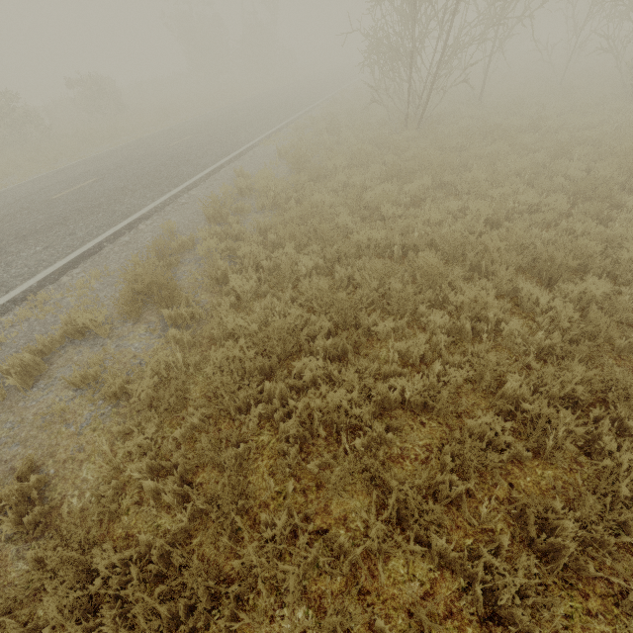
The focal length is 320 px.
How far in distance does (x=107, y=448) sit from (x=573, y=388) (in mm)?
5104

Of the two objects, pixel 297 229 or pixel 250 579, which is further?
pixel 297 229

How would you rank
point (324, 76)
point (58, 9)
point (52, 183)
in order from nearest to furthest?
1. point (52, 183)
2. point (324, 76)
3. point (58, 9)

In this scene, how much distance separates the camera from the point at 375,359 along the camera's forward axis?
14.1 feet

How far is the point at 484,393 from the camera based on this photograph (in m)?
3.91

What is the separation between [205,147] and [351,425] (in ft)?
44.4

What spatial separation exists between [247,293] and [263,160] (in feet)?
27.1

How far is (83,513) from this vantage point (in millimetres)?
2955

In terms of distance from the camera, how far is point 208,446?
3354 mm

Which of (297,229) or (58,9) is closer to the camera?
(297,229)

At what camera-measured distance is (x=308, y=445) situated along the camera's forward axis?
11.8ft

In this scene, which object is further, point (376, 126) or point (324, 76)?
point (324, 76)

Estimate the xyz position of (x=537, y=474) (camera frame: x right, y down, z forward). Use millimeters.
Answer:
(2218, 1583, 3176)

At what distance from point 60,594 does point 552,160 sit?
41.7 ft

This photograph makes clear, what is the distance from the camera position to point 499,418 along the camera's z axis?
3172mm

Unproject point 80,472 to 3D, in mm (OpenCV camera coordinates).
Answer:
(-2630, 1737, 3529)

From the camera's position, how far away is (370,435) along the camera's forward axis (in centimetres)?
338

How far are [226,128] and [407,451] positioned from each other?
56.9 feet

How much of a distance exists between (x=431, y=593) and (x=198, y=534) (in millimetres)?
2131

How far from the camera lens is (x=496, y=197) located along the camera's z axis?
7371 millimetres

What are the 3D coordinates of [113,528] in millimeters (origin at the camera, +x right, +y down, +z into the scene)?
(-2018, 2107, 3143)

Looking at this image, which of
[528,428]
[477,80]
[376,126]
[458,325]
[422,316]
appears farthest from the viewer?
[477,80]

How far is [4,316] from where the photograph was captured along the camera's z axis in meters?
5.65
